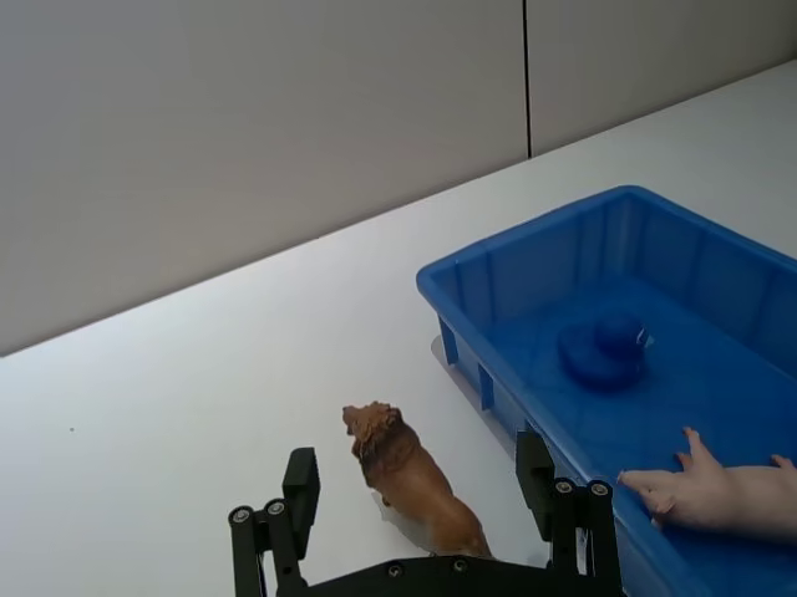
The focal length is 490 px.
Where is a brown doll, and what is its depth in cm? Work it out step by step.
Pixel: (400, 469)
Endpoints: (386, 505), (437, 468)
Span in the image = √((437 − 386)² + (505 − 468)²) = 63 px
Real span ≈ 2.8 cm
Distance = focal length × real span / span in the image = 490 × 2.8 / 63 = 21.8 cm
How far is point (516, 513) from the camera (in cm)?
25.2
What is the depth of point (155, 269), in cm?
45.9
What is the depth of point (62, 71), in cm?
36.2
